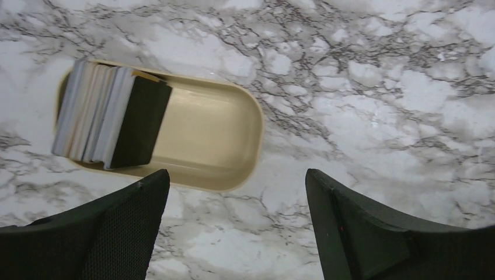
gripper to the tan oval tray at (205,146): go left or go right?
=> Left.
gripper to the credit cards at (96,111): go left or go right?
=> Left.
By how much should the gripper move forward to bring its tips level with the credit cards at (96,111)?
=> 76mm.
